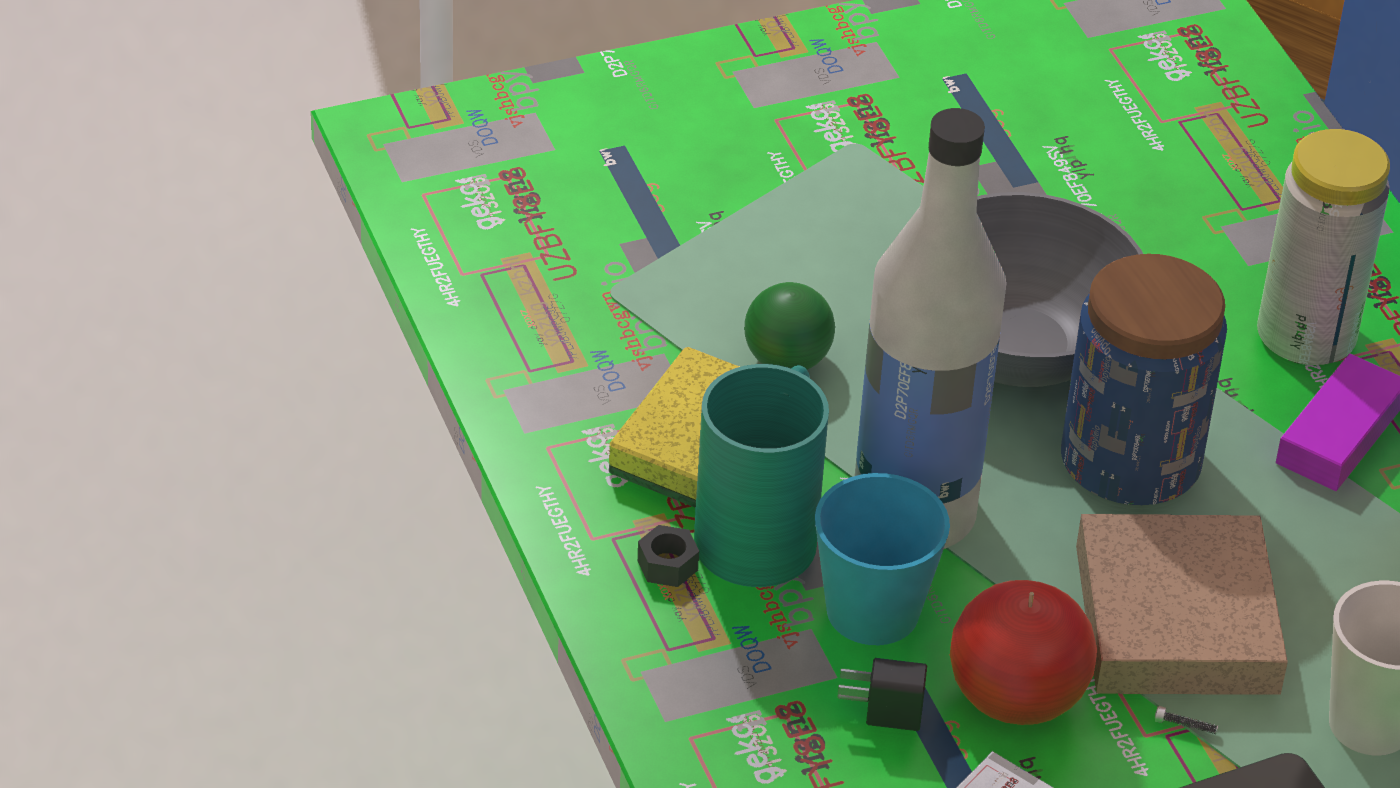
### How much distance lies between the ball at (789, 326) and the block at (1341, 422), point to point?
0.34 m

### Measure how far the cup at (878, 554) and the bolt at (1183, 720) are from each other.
0.21 m

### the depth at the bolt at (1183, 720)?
2.25 m

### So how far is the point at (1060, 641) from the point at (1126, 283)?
0.24 m

